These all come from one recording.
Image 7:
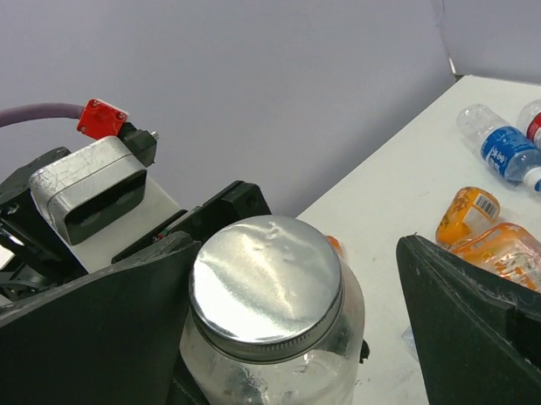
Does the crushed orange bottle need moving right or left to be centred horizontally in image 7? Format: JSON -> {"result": "left"}
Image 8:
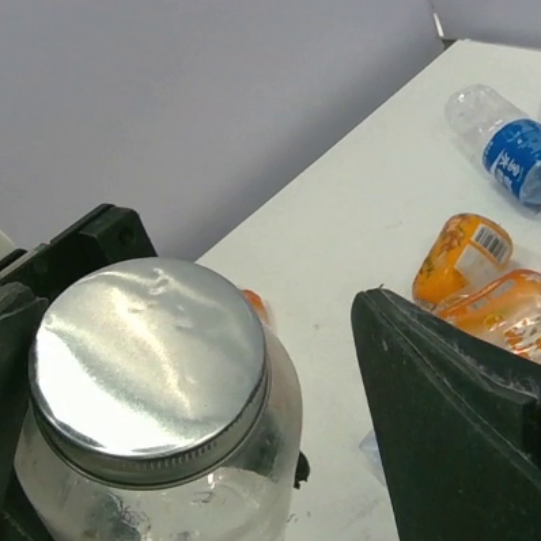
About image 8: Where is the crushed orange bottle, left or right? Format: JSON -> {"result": "right"}
